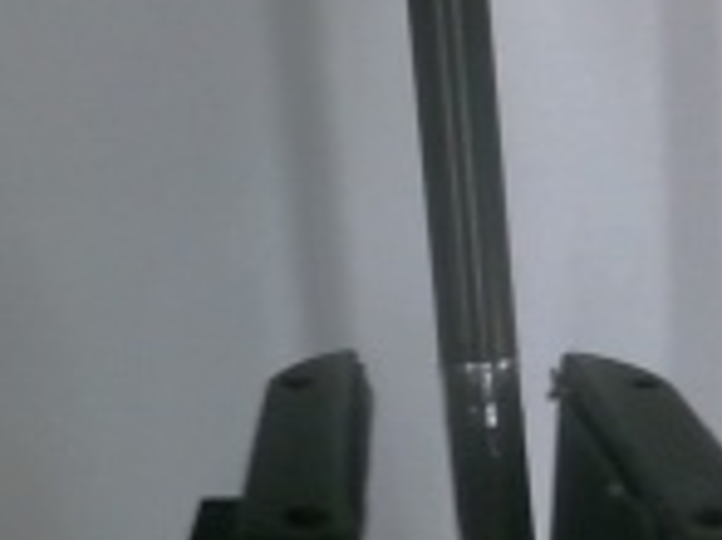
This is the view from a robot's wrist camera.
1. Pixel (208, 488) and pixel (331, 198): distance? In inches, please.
approximately 1.9 inches
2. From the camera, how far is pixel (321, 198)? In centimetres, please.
approximately 16.2 centimetres
